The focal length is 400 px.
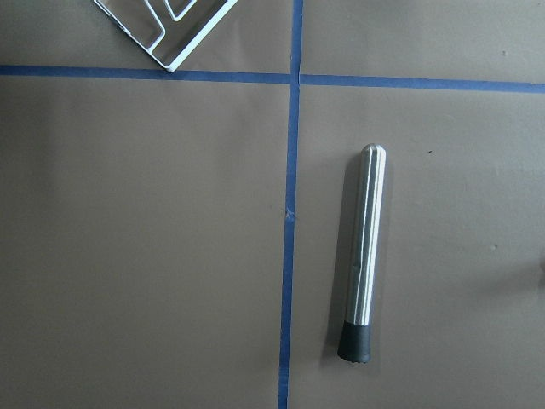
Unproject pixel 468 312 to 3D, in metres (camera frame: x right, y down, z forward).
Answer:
(0.196, 0.105, 0.395)

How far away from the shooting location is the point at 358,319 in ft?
1.233

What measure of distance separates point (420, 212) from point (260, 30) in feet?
0.780

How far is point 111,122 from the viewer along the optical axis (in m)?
0.387

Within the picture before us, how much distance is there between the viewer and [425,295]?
39.5 cm

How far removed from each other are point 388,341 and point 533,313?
0.148 m

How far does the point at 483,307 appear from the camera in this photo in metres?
0.395

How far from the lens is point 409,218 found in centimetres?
39.2

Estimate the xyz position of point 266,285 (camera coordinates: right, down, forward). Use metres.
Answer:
(-0.007, 0.078, 0.393)

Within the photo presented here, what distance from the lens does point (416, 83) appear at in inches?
15.28

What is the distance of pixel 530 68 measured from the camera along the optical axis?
0.387m

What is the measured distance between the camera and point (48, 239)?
39.0 centimetres

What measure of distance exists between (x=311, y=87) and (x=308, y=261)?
0.561ft

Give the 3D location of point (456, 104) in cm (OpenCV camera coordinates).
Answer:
(18.0, -10.1, 38.9)

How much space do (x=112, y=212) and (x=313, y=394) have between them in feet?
0.884

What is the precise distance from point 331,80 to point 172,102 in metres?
0.157

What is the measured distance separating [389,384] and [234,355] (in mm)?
158

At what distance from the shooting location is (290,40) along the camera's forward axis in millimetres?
386
